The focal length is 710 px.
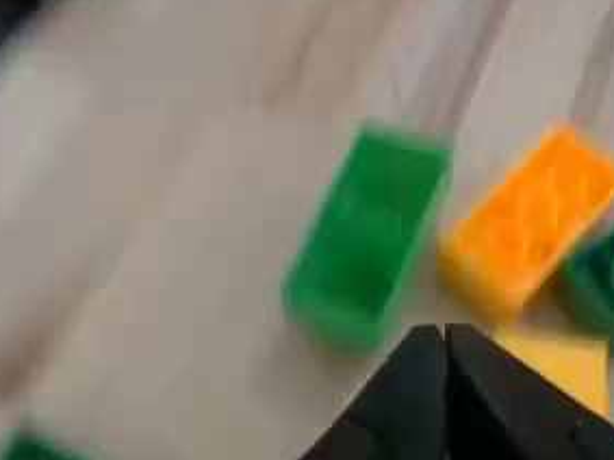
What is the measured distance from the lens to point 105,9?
314 millimetres

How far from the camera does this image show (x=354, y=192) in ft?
0.707

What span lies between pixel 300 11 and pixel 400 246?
14.3cm

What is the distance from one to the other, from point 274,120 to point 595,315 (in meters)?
0.139

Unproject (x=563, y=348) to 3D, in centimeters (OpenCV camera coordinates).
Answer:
(7.0, 3.2, 18.7)

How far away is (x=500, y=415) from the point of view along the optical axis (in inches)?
2.83

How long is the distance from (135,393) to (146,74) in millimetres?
133

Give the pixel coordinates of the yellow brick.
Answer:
[560, 365]

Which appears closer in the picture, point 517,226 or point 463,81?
point 517,226

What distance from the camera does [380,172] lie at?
0.710ft

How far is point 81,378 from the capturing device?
0.232 m

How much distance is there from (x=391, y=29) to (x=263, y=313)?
0.136 m

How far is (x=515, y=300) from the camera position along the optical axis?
208 millimetres

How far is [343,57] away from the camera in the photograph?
0.289 metres

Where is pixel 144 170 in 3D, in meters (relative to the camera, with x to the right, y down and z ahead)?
(-0.060, -0.022, 0.270)

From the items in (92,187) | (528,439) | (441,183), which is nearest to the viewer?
(528,439)

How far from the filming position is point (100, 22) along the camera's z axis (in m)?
0.309

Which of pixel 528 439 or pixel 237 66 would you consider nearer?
pixel 528 439
